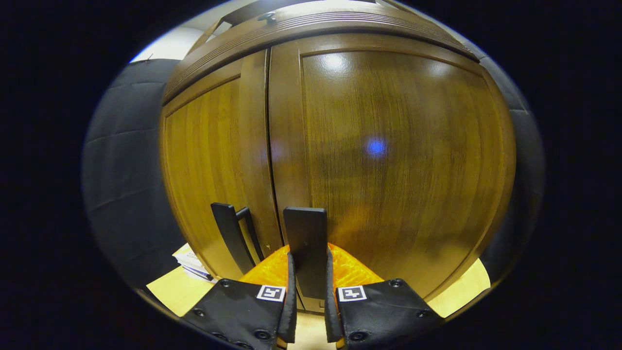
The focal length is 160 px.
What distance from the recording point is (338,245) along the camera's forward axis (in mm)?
139

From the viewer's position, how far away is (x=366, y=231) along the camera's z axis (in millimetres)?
128

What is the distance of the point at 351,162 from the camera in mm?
116

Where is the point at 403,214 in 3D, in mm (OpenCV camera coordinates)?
(79, 35, 114)

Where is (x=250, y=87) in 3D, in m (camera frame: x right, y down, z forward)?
(-0.060, -0.102, 0.120)

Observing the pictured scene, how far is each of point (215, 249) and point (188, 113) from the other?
261 mm

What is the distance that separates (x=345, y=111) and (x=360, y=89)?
0.026 meters

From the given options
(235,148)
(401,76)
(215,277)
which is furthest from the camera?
(215,277)

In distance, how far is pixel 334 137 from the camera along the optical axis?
0.115 m

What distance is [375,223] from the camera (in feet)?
0.405

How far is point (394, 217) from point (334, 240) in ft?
0.202

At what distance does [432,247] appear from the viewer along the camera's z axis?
11.0 cm

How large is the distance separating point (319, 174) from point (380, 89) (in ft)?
0.312

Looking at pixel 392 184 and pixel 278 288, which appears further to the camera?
pixel 392 184

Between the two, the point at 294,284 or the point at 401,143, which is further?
the point at 401,143

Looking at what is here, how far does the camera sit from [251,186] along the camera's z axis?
0.473 ft

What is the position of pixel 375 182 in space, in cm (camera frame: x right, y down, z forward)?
(5.0, 0.3, 11.5)

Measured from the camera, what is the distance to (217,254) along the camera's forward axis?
218mm

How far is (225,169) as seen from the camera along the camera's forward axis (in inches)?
6.17

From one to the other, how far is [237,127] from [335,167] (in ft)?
0.352

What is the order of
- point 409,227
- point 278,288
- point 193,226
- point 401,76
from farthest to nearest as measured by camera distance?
point 193,226, point 409,227, point 401,76, point 278,288

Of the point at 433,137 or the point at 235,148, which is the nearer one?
the point at 433,137

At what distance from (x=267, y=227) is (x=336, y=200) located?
0.268ft
